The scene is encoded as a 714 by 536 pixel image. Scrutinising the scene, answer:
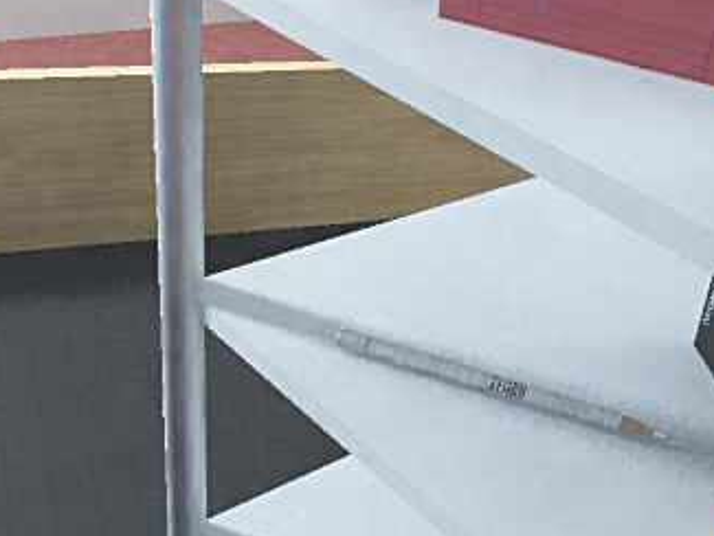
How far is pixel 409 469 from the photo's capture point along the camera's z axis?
38.6cm

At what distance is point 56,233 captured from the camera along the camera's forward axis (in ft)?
3.511

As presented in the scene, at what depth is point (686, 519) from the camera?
371 millimetres

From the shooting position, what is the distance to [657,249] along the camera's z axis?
1.766 ft

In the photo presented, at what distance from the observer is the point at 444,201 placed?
1.184 meters

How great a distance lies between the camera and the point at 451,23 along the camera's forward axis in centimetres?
36.3
